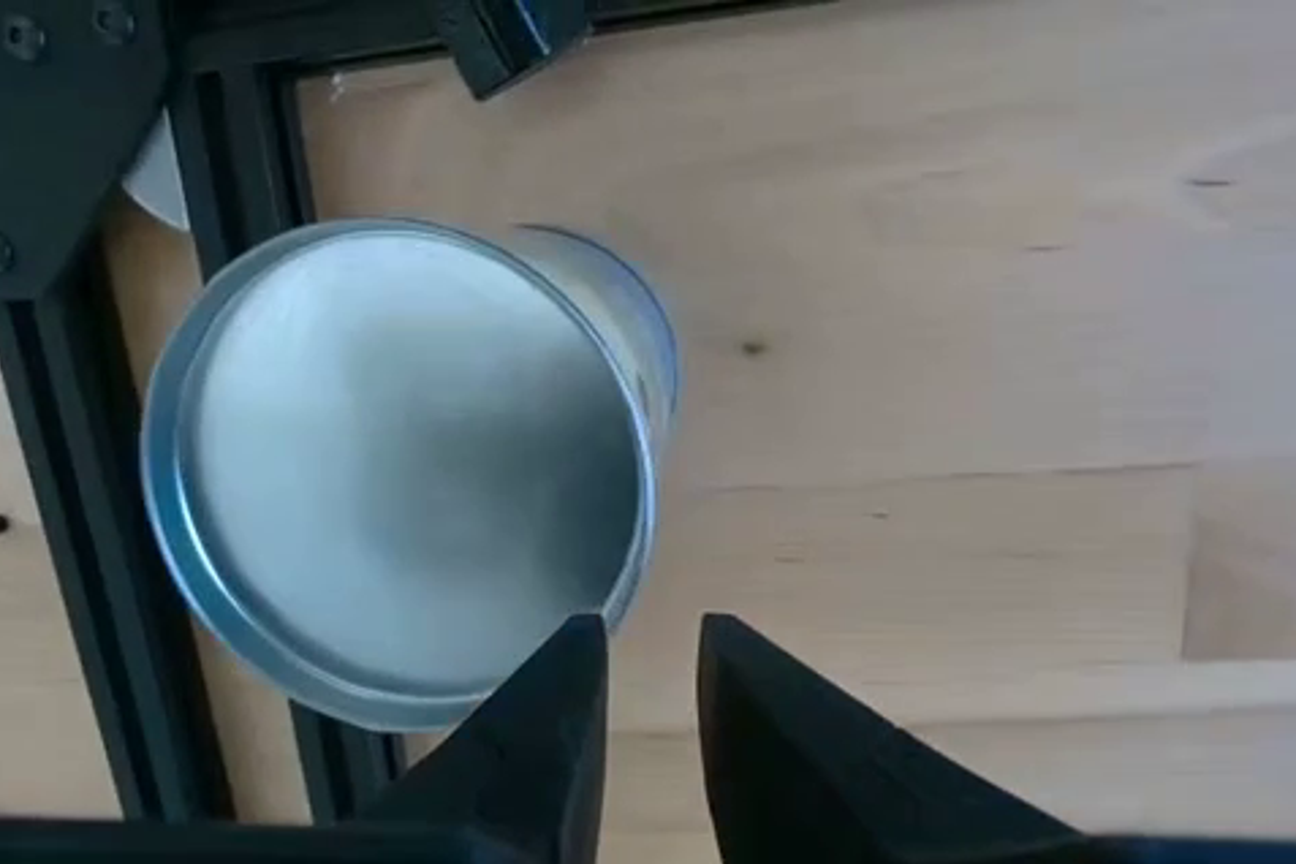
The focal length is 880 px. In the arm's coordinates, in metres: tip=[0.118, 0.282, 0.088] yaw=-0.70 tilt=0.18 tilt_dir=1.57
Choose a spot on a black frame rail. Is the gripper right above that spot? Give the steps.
Black frame rail: pixel (9, 63)
Going straight down, the gripper lands at: (658, 488)
Error right in the image ≈ -0.133 m
Error up in the image ≈ 0.091 m
Image right, in the arm's axes = (cos(yaw), sin(yaw)) = (cos(-0.70), sin(-0.70)) = (0.765, -0.644)
Image up, in the arm's axes = (-sin(yaw), cos(yaw)) = (0.644, 0.765)
Move = error right · image right + error up · image up = -0.133 · (0.765, -0.644) + 0.091 · (0.644, 0.765) = (-0.043, 0.155) m
Goal = tip + move = (0.118, 0.282) + (-0.043, 0.155) = (0.075, 0.437) m
Length of the move = √((-0.043)² + 0.155²) = 0.161 m
Lined up (within 0.02 m)? 0.161 ≥ 0.02, so no
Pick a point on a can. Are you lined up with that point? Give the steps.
Can: pixel (414, 384)
Going straight down, the gripper lands at: (658, 488)
Error right in the image ≈ -0.032 m
Error up in the image ≈ 0.032 m
Image right, in the arm's axes = (cos(yaw), sin(yaw)) = (cos(-0.70), sin(-0.70)) = (0.765, -0.644)
Image up, in the arm's axes = (-sin(yaw), cos(yaw)) = (0.644, 0.765)
Move = error right · image right + error up · image up = -0.032 · (0.765, -0.644) + 0.032 · (0.644, 0.765) = (-0.004, 0.045) m
Goal = tip + move = (0.118, 0.282) + (-0.004, 0.045) = (0.114, 0.327) m
Length of the move = √((-0.004)² + 0.045²) = 0.045 m
Lined up (within 0.02 m)? 0.045 ≥ 0.02, so no
